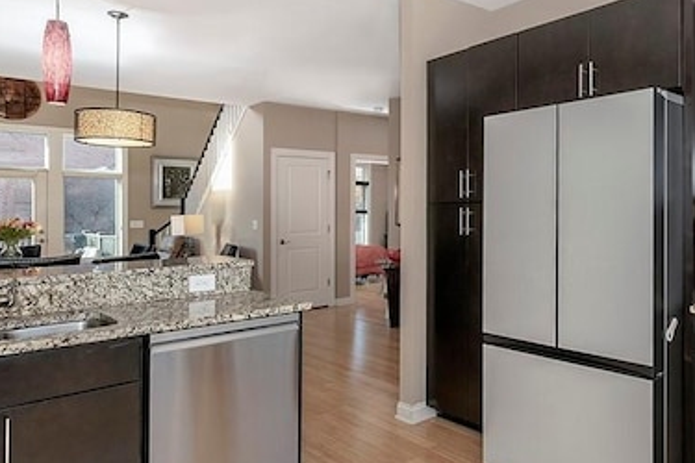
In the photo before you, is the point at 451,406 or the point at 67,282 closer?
the point at 67,282

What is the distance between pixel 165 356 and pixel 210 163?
292 inches

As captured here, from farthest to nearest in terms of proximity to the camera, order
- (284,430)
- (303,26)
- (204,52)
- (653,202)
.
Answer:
(204,52), (303,26), (284,430), (653,202)

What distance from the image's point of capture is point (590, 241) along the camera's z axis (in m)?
2.36

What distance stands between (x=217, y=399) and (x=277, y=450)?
1.29 feet

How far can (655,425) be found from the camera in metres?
2.16

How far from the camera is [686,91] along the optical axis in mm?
2307

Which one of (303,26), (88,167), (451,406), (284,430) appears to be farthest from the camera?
(88,167)

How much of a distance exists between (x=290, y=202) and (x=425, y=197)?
4.34 meters

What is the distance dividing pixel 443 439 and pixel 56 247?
8232 mm

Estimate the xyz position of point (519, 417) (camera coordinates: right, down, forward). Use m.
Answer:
(0.83, 0.89, 2.69)

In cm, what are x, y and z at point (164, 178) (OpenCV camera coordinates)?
(-310, -92, 1055)

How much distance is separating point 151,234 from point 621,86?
9.04m

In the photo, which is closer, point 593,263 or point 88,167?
point 593,263

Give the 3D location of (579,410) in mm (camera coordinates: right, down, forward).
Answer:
(1007, 775, 2419)

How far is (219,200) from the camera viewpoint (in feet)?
29.8

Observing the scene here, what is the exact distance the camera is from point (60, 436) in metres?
2.10

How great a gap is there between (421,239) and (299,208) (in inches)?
175

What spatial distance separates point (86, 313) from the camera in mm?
2578

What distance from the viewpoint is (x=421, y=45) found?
3.74 meters

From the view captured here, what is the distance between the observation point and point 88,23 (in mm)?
4796

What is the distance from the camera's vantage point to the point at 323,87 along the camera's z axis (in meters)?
6.89

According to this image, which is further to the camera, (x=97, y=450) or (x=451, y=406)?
(x=451, y=406)
